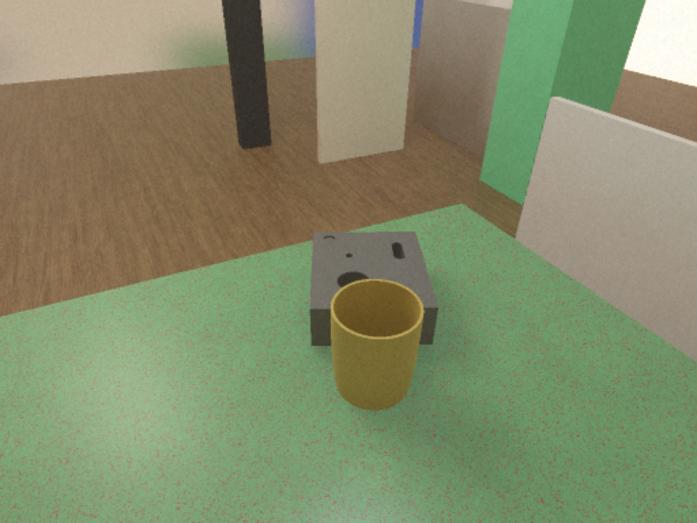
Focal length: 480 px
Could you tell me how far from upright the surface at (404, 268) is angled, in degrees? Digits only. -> 90
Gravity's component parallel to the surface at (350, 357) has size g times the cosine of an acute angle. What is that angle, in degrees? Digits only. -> 1
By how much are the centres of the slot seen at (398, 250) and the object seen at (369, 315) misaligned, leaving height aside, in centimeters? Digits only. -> 19
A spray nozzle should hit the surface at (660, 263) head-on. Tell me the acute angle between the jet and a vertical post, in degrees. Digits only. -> 90
